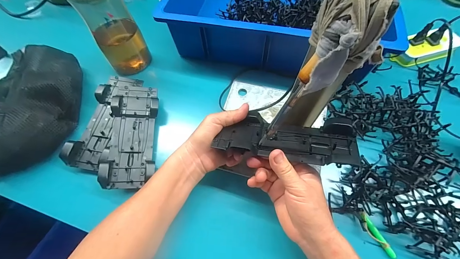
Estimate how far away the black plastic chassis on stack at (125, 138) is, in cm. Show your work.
Opposite edges: (131, 86), (125, 189)
Actual span ≈ 18.3 cm
Span in pixels = √((131 - 125)² + (189 - 86)²) = 103 px
Focal length ≈ 210 px
Depth = focal length · actual span / span in pixels = 210 · 18.3 / 103 = 37.3 cm
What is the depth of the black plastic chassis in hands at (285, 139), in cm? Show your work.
Opposite edges: (213, 139), (358, 149)
Actual span ≈ 20.2 cm
Span in pixels = √((358 - 213)² + (149 - 139)²) = 145 px
Depth = focal length · actual span / span in pixels = 210 · 20.2 / 145 = 29.3 cm
